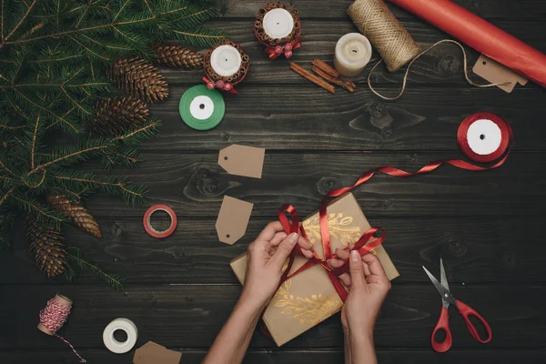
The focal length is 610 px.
The z-distance from the camera to the jute twine near (415, 59) is 119 centimeters.
Measured from the camera, the scissors is 117 centimeters away.
The actual distance between the red satin ribbon near (372, 232) and the red bow near (326, 246) is close to 9 centimeters.
The kraft paper gift box near (314, 280) is at a depth of 112 centimeters.
